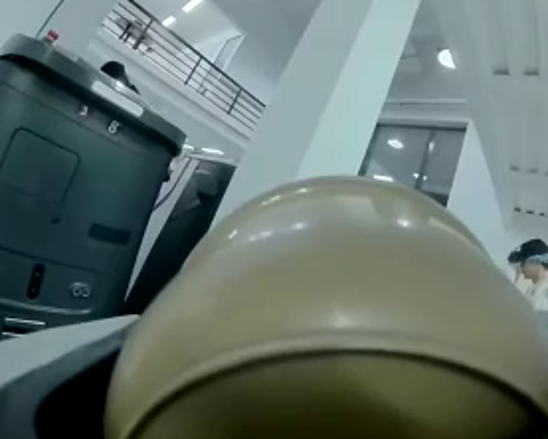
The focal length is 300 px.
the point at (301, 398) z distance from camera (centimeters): 7.3
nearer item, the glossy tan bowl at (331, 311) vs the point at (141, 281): glossy tan bowl at (331, 311)
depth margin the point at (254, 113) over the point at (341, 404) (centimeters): 599.7
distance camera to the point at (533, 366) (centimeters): 6.5
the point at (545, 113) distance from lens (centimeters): 179.3
